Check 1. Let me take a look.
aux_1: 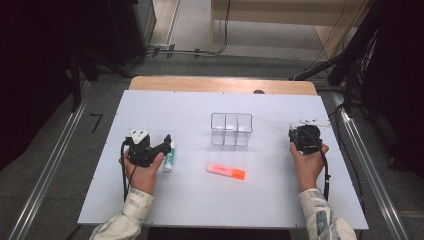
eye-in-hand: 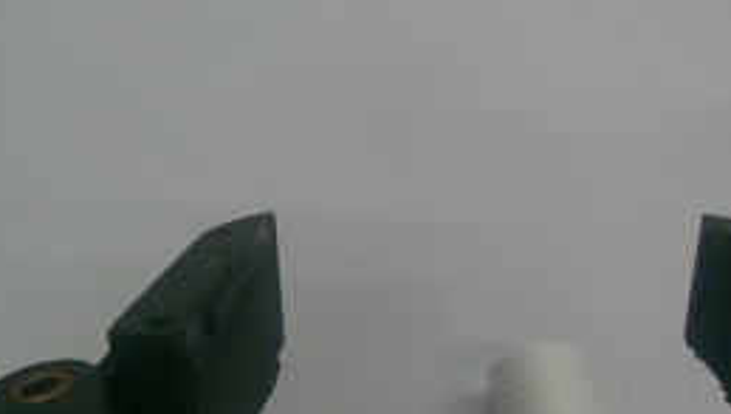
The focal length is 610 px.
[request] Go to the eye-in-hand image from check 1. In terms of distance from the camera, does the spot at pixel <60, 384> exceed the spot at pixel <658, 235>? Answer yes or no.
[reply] no
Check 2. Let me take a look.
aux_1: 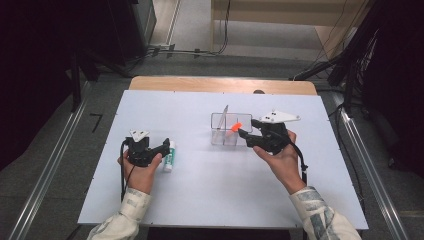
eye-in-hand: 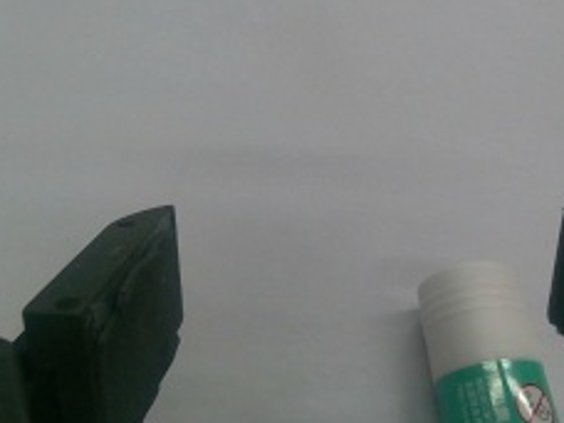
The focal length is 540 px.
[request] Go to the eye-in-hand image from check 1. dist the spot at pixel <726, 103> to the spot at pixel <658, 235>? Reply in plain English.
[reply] It comes to 10.2 centimeters.
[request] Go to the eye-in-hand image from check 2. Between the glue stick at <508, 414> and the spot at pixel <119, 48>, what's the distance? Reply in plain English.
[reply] Roughly 17.4 centimeters.
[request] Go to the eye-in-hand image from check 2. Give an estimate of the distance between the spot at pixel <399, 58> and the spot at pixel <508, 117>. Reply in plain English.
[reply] Somewhere around 4.9 centimeters.
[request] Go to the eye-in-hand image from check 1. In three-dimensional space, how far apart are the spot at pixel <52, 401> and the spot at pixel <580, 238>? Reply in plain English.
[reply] Roughly 17.4 centimeters in a straight line.
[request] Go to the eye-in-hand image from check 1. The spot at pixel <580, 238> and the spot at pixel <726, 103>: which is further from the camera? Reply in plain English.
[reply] That's the spot at pixel <726, 103>.
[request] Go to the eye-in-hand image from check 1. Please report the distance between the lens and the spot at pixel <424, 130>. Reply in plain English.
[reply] The camera is 23.2 centimeters from the spot at pixel <424, 130>.
